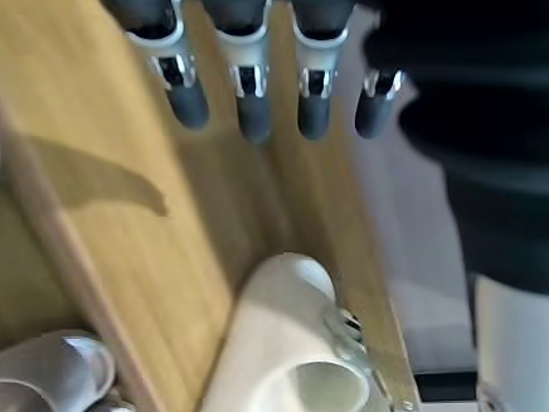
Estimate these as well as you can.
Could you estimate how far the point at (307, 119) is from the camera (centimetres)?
Close to 17.0 centimetres.
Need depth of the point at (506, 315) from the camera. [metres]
0.087 metres.
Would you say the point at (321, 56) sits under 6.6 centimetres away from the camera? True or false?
False.
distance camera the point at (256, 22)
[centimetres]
Somewhere near 11.4 centimetres.
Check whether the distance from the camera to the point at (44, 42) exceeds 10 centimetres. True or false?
True.
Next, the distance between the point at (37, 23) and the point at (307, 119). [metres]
roughly 0.110 metres
